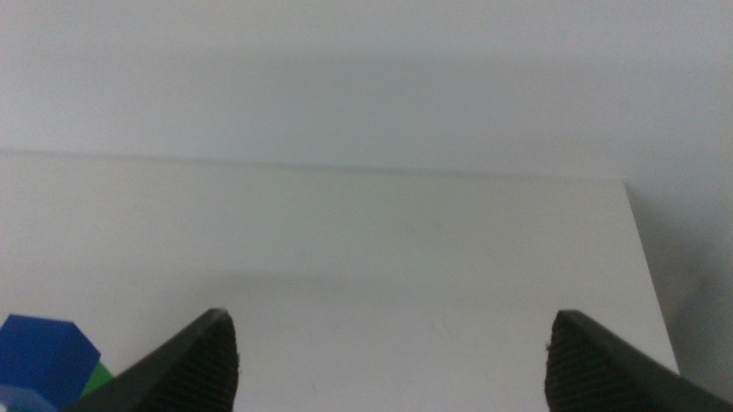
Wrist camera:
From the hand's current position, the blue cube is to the left.
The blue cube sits thirty-six centimetres from the camera.
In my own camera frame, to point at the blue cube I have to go down.
